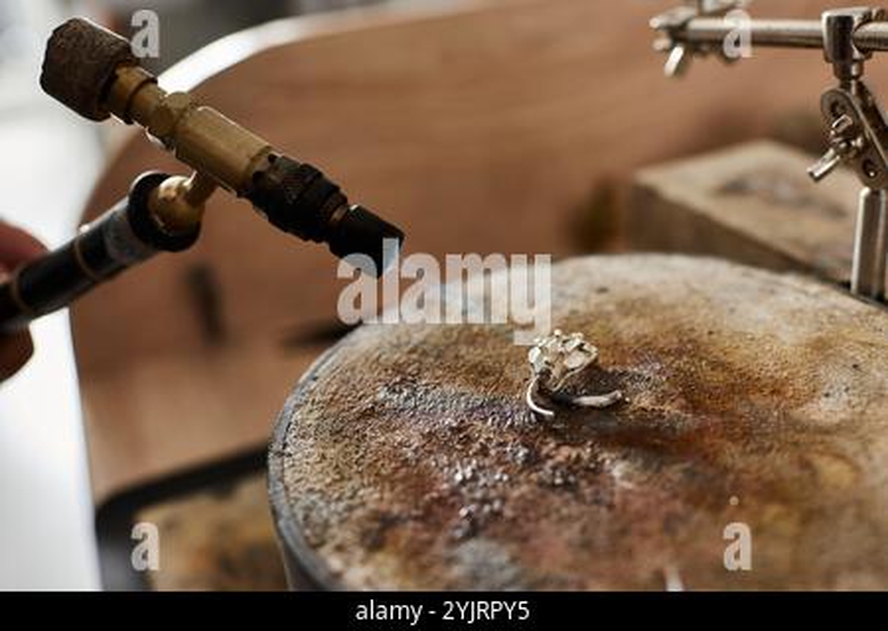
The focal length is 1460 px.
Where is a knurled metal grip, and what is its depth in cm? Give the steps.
Position in the image: (322, 213)
Endpoints: (255, 174), (393, 255)
Apparent size = sqrt((393 - 255)**2 + (255 - 174)**2) = 160 px
Physical size ~ 4.2 cm
Distance from the camera = focal length * physical size / apparent size = 1460 * 4.2 / 160 = 38.3 cm
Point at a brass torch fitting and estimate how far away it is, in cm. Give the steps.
Position in the image: (188, 129)
Endpoints: (113, 81), (259, 170)
Apparent size = sqrt((259 - 113)**2 + (170 - 81)**2) = 171 px
Physical size ~ 4.6 cm
Distance from the camera = focal length * physical size / apparent size = 1460 * 4.6 / 171 = 39.3 cm
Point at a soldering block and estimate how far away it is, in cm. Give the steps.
Position in the image: (748, 210)
Endpoints: (630, 198), (853, 219)
Apparent size = sqrt((853 - 630)**2 + (219 - 198)**2) = 224 px
Physical size ~ 9.6 cm
Distance from the camera = focal length * physical size / apparent size = 1460 * 9.6 / 224 = 62.6 cm
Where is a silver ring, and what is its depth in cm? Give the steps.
Position in the image: (559, 371)
Endpoints: (537, 340), (587, 407)
Apparent size = sqrt((587 - 537)**2 + (407 - 340)**2) = 84 px
Physical size ~ 2.3 cm
Distance from the camera = focal length * physical size / apparent size = 1460 * 2.3 / 84 = 40.0 cm
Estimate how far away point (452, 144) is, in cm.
71.5
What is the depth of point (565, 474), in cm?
38.5
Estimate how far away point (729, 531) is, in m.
0.365
